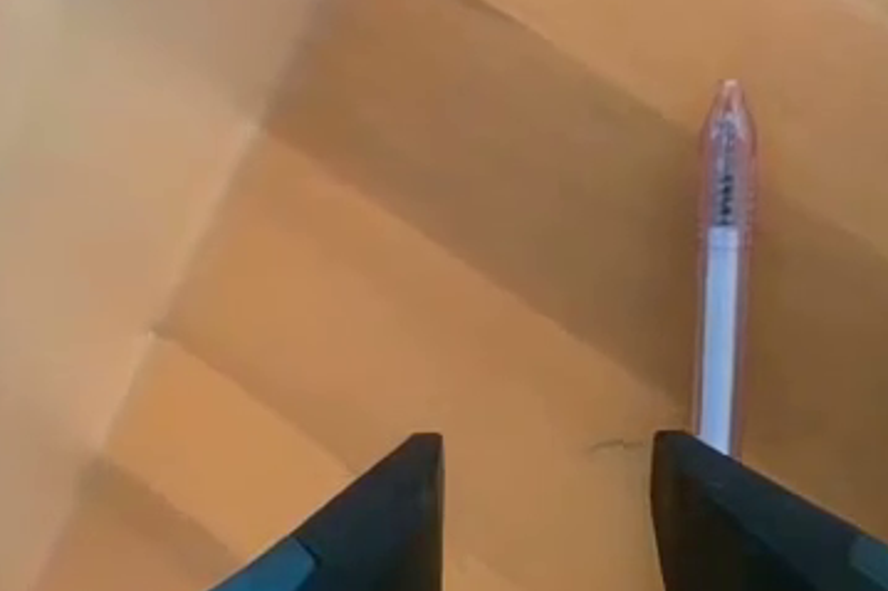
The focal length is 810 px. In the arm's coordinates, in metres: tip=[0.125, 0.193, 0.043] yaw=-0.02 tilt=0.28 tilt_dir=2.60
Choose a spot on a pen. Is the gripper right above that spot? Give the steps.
Pen: at (718, 275)
Spot straight below the gripper: (602, 363)
Gap right in the picture ≈ 0.022 m
Gap up in the picture ≈ 0.019 m
Picture right, in the arm's axes = (cos(yaw), sin(yaw)) = (cos(-0.02), sin(-0.02)) = (1.000, -0.020)
Picture up, in the arm's axes = (-sin(yaw), cos(yaw)) = (0.020, 1.000)
Move = gap right · picture right + gap up · picture up = 0.022 · (1.000, -0.020) + 0.019 · (0.020, 1.000) = (0.022, 0.019) m
Goal = tip + move = (0.125, 0.193) + (0.022, 0.019) = (0.147, 0.212) m
Length of the move = √(0.022² + 0.019²) = 0.029 m
Lined up (within 0.02 m)? 0.029 ≥ 0.02, so no
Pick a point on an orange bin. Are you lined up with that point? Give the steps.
Orange bin: at (169, 253)
Spot straight below the gripper: (602, 363)
Gap right in the picture ≈ -0.094 m
Gap up in the picture ≈ 0.019 m
Picture right, in the arm's axes = (cos(yaw), sin(yaw)) = (cos(-0.02), sin(-0.02)) = (1.000, -0.020)
Picture up, in the arm's axes = (-sin(yaw), cos(yaw)) = (0.020, 1.000)
Move = gap right · picture right + gap up · picture up = -0.094 · (1.000, -0.020) + 0.019 · (0.020, 1.000) = (-0.094, 0.021) m
Goal = tip + move = (0.125, 0.193) + (-0.094, 0.021) = (0.031, 0.214) m
Length of the move = √((-0.094)² + 0.021²) = 0.096 m
Lined up (within 0.02 m)? 0.096 ≥ 0.02, so no
